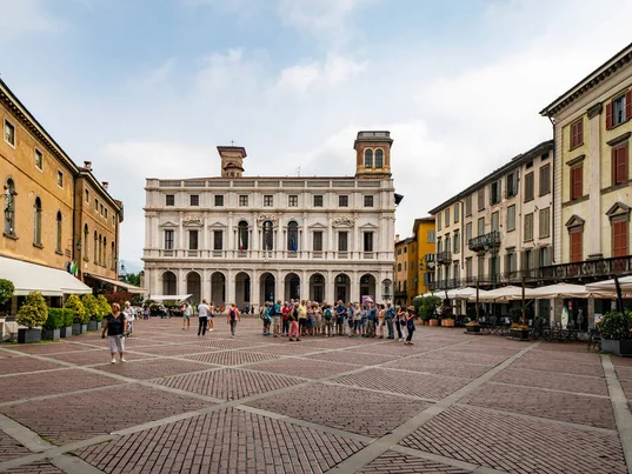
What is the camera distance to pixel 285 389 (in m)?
9.40

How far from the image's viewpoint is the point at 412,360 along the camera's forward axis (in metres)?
14.2

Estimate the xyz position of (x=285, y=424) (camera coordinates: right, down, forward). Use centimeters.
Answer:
(-42, 256, 700)

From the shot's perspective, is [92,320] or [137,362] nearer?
[137,362]

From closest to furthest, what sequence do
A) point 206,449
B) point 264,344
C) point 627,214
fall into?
point 206,449 < point 264,344 < point 627,214

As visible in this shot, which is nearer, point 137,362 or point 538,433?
point 538,433

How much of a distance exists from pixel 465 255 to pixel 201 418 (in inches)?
1526

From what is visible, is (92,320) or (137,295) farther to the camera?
(137,295)

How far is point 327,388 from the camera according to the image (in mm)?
9585

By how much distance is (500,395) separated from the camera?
9168 mm

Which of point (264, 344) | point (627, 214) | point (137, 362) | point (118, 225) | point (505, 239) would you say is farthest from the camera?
point (118, 225)

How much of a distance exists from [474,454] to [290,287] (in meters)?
53.5

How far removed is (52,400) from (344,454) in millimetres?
5127

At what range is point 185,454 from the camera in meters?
5.70

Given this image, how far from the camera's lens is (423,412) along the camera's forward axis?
7.81 metres

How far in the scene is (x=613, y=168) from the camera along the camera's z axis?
941 inches

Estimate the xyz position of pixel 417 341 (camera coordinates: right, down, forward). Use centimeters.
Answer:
(413, 428, 2086)

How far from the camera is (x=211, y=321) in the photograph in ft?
88.7

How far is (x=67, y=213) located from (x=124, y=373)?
23.3 metres

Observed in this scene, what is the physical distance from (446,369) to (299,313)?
10181mm

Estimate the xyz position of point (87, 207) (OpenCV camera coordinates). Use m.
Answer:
(-15.63, -2.01, 35.05)

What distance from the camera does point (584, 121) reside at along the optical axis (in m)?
26.5

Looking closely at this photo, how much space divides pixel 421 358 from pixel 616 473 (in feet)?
31.5
